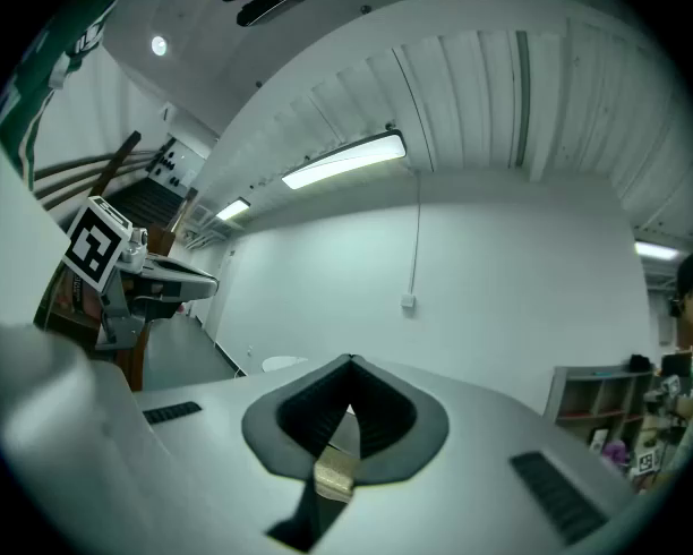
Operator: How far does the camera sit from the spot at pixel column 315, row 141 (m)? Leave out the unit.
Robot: 1.317
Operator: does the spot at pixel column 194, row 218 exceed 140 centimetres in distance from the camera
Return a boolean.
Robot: true
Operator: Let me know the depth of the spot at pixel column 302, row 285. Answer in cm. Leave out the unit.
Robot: 170.1
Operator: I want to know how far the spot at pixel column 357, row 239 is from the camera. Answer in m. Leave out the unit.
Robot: 1.518
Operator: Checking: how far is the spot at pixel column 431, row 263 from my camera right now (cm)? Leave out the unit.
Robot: 110.8
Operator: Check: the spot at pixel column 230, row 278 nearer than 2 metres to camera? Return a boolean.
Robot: false
